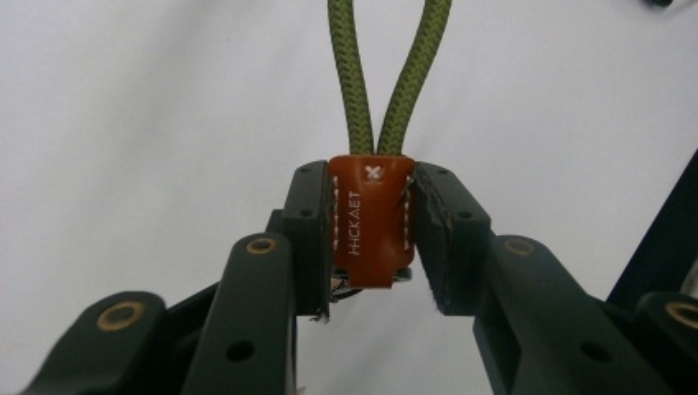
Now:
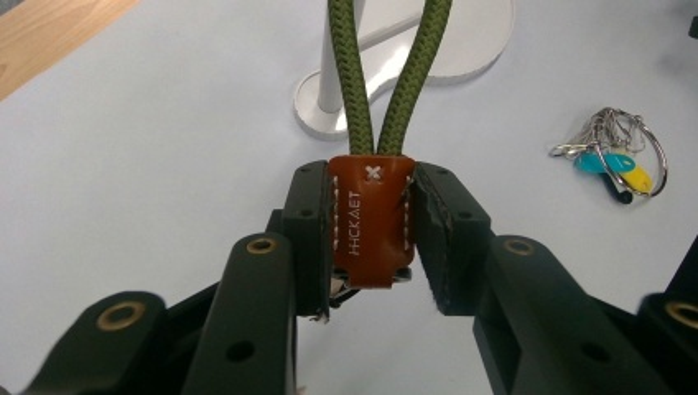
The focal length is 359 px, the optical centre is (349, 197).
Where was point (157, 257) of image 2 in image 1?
[13, 120]
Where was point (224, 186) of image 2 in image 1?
[96, 21]
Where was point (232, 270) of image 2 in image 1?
on the gripper
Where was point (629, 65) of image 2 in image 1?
out of view
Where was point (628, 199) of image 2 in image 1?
[665, 0]
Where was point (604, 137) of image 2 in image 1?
out of view
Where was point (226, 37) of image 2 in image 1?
out of view
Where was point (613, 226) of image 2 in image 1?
[642, 41]
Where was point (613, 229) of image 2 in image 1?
[642, 45]
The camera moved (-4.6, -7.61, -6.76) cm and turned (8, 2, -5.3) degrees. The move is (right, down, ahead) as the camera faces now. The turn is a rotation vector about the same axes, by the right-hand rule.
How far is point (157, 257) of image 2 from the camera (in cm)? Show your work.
Same point in image 1: (13, 120)
Lens distortion: small
With the camera's turn undone = (13, 120) rotated by (-8, -2, 5.3) degrees = (4, 138)
Shift in x = 4 − 157 = -153 px
Pixels from centre = 4 − 349 = -345 px
Depth = (focal length × move right − pixels from centre × move ahead) ÷ shift = (359 × (-4.6) − (-345) × (-6.76)) ÷ (-153) = (-1651.4 − 2332.2) ÷ (-153) = -3983.6 ÷ (-153) = 26.0 cm
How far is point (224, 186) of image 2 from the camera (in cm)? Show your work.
Same point in image 1: (96, 21)
Lens distortion: small
With the camera's turn undone = (96, 21) rotated by (-8, -2, 5.3) degrees = (108, 54)
Shift in y = 54 − 186 = -132 px
Pixels from centre = 54 − 197 = -143 px
Depth = (focal length × move down − pixels from centre × move ahead) ÷ shift = (359 × (-7.61) − (-143) × (-6.76)) ÷ (-132) = (-2731.99 − 966.68) ÷ (-132) = -3698.67 ÷ (-132) = 28.0 cm
